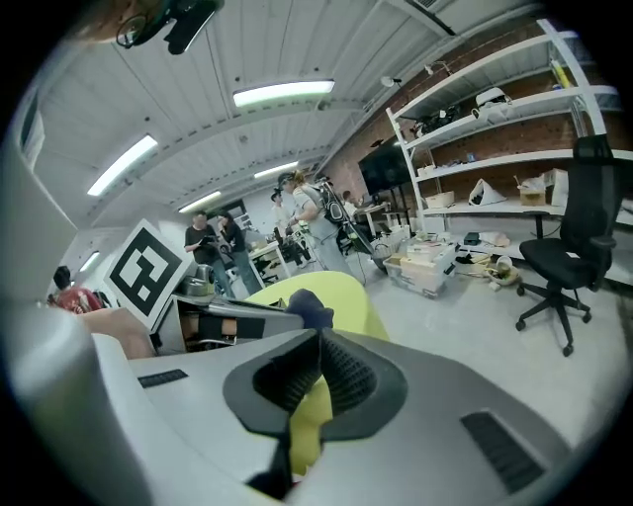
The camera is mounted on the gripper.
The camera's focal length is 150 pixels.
> Tell me the distance from the viewpoint to the spot at (195, 165). Answer in metres. No need to be exact. Format: JSON
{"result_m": 2.4}
> checking depth order, the spot at (415, 211) or the spot at (317, 210) nearer the camera? Format: JSON
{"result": "spot at (317, 210)"}
> How far from the camera would you say the spot at (192, 181) is, in metres? No need to be exact. Format: JSON
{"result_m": 2.8}
> What distance separates the spot at (401, 261) from the camera, in metres? No need to be exact. Format: JSON
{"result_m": 1.3}
> From this vantage point, how far off is the spot at (212, 164), in metres? No need to be exact. Format: JSON
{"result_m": 2.7}
> What's the depth to the spot at (245, 200), in metres? No need to be exact. Format: JSON
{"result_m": 5.0}
